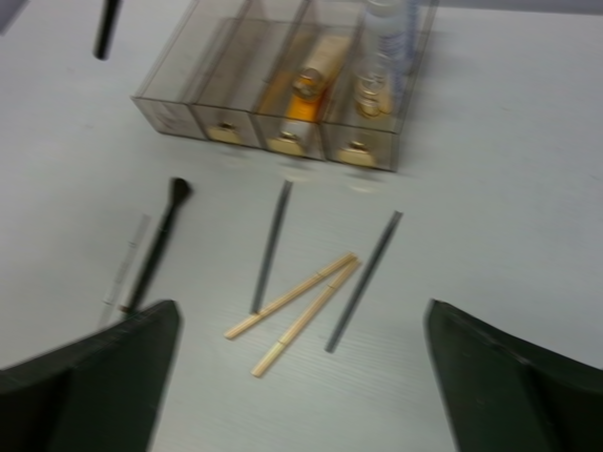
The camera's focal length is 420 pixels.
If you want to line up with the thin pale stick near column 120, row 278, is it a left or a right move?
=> left
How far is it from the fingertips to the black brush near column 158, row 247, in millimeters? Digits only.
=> 355
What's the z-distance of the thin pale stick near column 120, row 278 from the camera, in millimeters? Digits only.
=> 465
